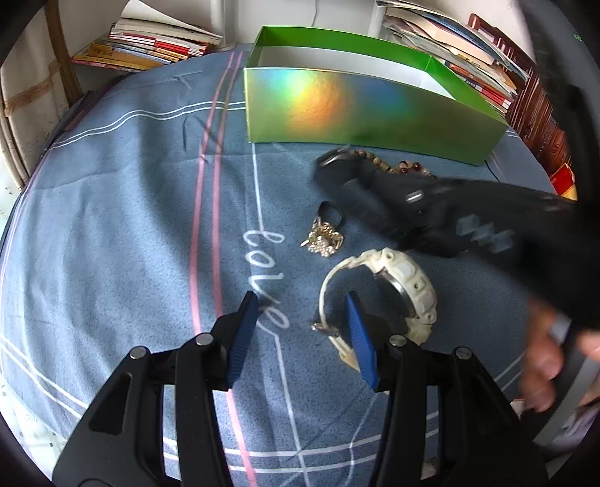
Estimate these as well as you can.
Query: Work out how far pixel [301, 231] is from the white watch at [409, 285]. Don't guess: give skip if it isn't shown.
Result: 7.7 centimeters
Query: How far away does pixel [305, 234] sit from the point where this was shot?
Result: 15.2 centimeters
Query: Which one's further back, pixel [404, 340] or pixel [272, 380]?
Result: Pixel [272, 380]
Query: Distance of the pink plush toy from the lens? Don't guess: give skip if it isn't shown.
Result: skip
